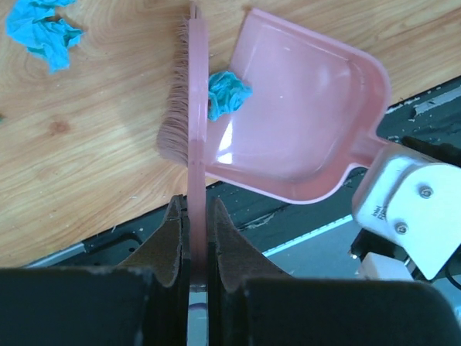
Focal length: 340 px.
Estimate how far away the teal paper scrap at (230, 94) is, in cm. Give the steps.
True size ~ 3.3 cm
Edges: (230, 71), (230, 113)
Apparent size = 113 - 71 = 42 px
Depth = focal length * true size / apparent size = 340 * 3.3 / 42 = 26.7 cm
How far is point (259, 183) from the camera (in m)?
0.313
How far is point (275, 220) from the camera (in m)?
0.369
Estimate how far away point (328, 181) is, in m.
0.300
